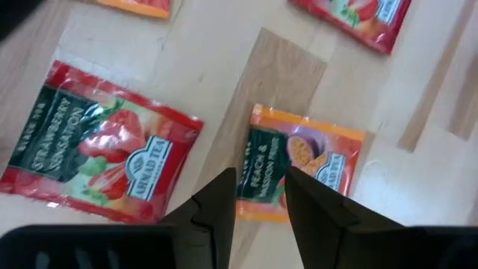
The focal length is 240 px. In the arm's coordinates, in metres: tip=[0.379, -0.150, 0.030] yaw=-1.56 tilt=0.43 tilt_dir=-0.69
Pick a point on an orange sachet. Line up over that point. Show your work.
Orange sachet: at (303, 162)
Going straight down, the gripper lands at: (243, 169)
Gap right in the image ≈ 0.037 m
Gap up in the image ≈ 0.003 m
Image right, in the arm's axes = (cos(yaw), sin(yaw)) = (cos(-1.56), sin(-1.56)) = (0.011, -1.000)
Image up, in the arm's axes = (-sin(yaw), cos(yaw)) = (1.000, 0.011)
Move = gap right × image right + gap up × image up = 0.037 × (0.011, -1.000) + 0.003 × (1.000, 0.011) = (0.003, -0.037) m
Target = tip + move = (0.379, -0.150) + (0.003, -0.037) = (0.382, -0.187) m
Length of the move = √(0.003² + (-0.037)²) = 0.037 m
Lined up before moving (within 0.02 m)? 0.037 ≥ 0.02, so no
